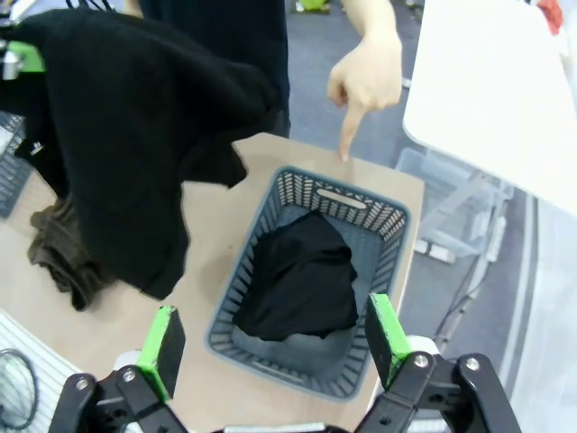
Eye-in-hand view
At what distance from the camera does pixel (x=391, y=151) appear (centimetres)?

~168.9cm.

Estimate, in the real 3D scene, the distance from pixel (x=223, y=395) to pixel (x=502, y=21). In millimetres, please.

~1468mm.

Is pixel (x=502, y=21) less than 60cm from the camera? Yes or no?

No.

